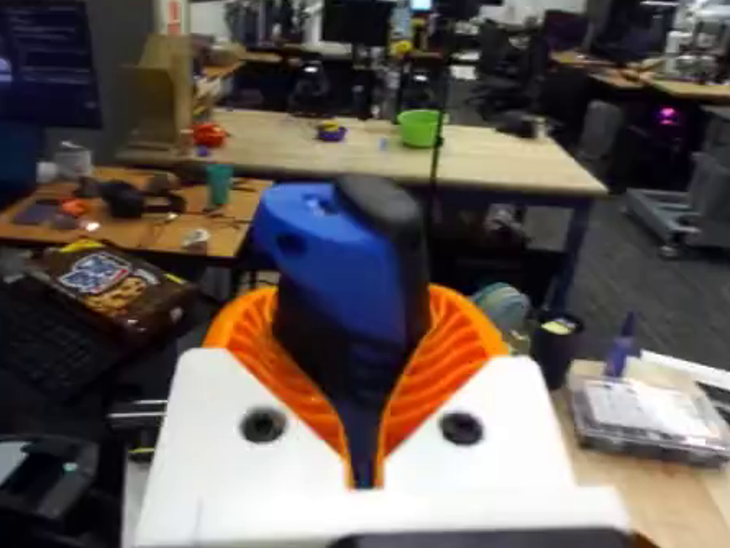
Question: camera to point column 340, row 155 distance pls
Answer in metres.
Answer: 2.500 m

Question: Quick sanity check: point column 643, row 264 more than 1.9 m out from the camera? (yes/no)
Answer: yes

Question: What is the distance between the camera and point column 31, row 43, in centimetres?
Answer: 171.1 cm

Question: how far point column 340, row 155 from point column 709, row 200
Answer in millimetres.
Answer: 2755 mm

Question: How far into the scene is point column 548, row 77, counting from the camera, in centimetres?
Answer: 601.6 cm

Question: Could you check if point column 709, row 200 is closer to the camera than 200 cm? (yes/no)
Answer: no

